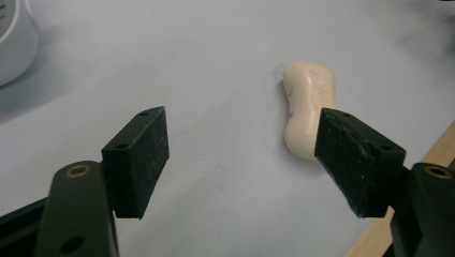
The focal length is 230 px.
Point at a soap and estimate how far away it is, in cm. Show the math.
Pixel: (308, 107)
Endpoints: (309, 62), (309, 160)
Size in pixels = 160 - 62 = 98 px
Physical size: about 8.5 cm
Distance from the camera = focal length * physical size / size in pixels = 230 * 8.5 / 98 = 19.9 cm
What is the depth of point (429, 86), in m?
0.27
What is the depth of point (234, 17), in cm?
25.1
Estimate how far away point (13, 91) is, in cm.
17.4
